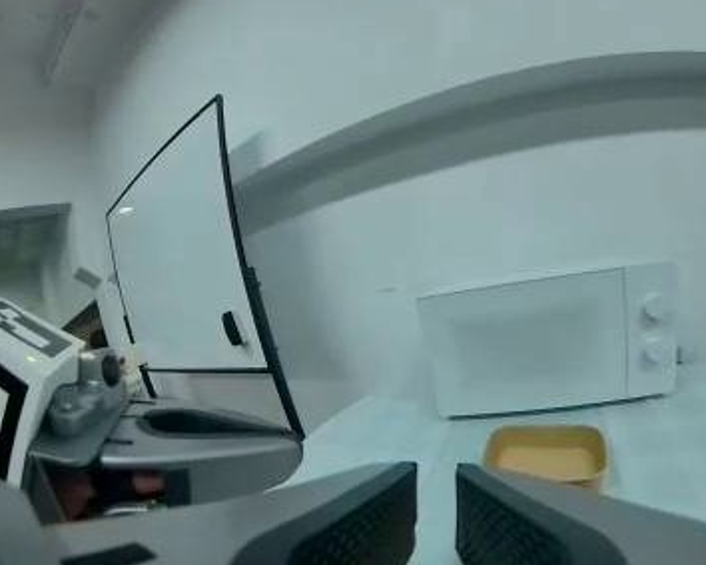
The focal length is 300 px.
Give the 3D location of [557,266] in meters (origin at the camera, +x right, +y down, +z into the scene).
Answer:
(0.553, -0.058, 0.703)

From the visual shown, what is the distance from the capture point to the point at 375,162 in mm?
984

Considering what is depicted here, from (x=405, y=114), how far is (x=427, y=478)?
88.0 cm

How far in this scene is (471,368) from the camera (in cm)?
48.6

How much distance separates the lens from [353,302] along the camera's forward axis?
1110mm

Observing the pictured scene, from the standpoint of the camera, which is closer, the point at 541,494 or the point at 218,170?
the point at 541,494

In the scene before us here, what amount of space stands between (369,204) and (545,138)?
0.58 m

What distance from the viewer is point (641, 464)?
0.768ft

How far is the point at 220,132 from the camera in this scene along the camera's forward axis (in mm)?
929

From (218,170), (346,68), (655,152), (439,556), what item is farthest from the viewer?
(218,170)

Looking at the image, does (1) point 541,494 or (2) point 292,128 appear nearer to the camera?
(1) point 541,494

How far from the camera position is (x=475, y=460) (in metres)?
0.39

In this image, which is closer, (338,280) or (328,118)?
(328,118)

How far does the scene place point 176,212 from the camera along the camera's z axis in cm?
112.5

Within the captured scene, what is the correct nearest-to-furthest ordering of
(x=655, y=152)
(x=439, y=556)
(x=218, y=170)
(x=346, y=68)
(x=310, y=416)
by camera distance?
(x=439, y=556) → (x=655, y=152) → (x=346, y=68) → (x=218, y=170) → (x=310, y=416)

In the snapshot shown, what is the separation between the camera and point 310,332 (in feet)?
4.13

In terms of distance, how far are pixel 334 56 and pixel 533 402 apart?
1072 millimetres

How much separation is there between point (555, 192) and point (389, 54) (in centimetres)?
59.8

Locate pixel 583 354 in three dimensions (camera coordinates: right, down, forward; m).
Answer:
(0.374, 0.113, 0.389)

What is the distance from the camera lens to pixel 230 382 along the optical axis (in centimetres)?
165.6

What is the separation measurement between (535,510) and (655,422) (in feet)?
1.65

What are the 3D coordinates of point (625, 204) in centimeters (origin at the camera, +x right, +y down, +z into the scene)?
(69.0, -23.4, 57.9)

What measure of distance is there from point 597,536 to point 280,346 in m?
1.42
